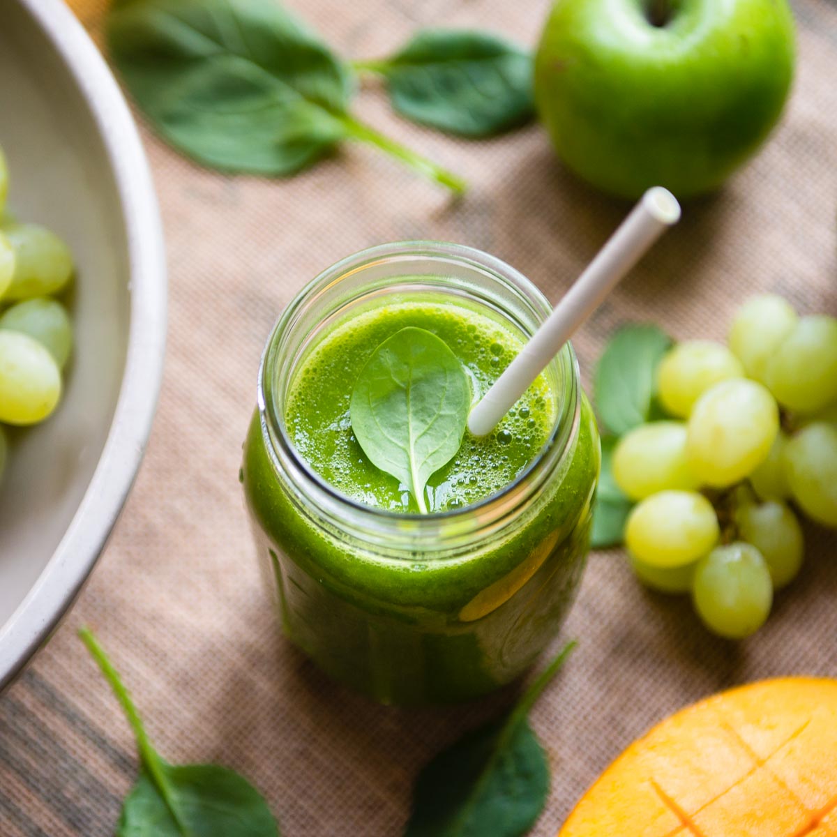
(1) How far is the glass mason jar from me, looking through this camera? Measure in m.
Solution: 0.361 metres
(2) How far is the single green grape at x=731, y=431 from me, looking through this camera? Measure in m.
Solution: 0.416 metres
(3) How far is pixel x=605, y=101 from me, looking through this camera? Measure in m.
Solution: 0.455 metres
(4) How far is the white paper straw from me, looking through this camera? Measure in m.
Solution: 0.328 metres
(5) How far is the spinach leaf at x=411, y=406 from me, looking through this camera? Measure in m.
Solution: 0.373 metres
(6) How far is the jar rim from me, looking through this camera? Measure in m.
Solution: 0.340 metres
(7) Let me know the depth of pixel x=602, y=547. Measure in m.
Solution: 0.455 metres
(8) What is the Euclidean distance between the spinach leaf at x=411, y=406 and the jar rim at x=416, y=519? Measure in m.
Solution: 0.041 metres
